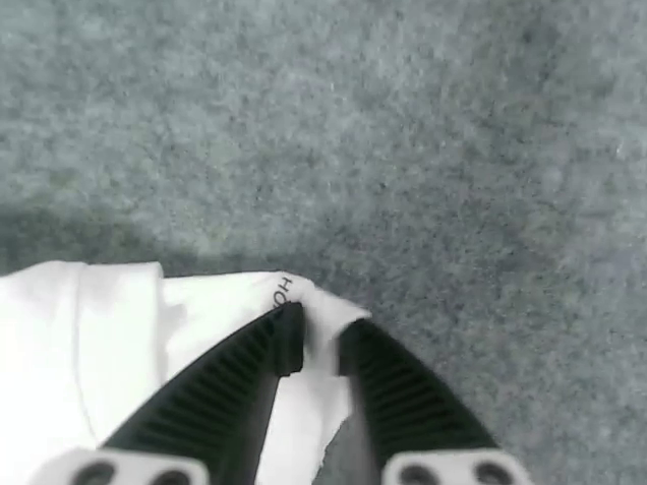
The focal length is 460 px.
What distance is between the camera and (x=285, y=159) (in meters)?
0.134

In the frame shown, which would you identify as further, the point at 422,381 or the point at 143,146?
the point at 143,146

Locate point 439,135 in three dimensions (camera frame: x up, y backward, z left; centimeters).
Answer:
(3.2, -13.9, -3.5)

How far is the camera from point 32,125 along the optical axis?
0.124m

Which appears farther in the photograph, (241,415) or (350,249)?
(350,249)

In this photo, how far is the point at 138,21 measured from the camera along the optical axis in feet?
0.407

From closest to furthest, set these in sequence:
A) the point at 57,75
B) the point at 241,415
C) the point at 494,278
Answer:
the point at 241,415 < the point at 57,75 < the point at 494,278

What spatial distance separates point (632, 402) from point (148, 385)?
0.532ft

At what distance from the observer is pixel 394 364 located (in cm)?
10.5

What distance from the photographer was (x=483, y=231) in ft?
0.474

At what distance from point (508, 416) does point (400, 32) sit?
0.128m

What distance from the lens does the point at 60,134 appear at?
0.125 meters

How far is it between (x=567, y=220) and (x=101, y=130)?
14.3cm

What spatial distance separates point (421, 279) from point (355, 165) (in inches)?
1.63

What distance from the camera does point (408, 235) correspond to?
0.465 feet

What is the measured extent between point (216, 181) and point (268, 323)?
0.144ft

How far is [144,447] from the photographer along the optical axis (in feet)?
0.263

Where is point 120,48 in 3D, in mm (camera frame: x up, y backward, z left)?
(52, -124, 54)

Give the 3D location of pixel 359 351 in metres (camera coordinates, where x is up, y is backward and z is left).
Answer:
(-0.027, -0.113, -0.009)

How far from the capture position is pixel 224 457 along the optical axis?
80mm

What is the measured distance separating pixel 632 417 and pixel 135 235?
178 millimetres

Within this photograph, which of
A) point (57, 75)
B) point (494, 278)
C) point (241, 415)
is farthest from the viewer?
point (494, 278)
